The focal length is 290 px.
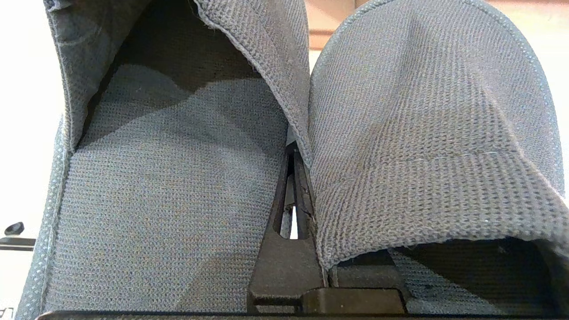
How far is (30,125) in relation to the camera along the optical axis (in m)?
0.58

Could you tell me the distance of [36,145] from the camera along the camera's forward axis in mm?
578
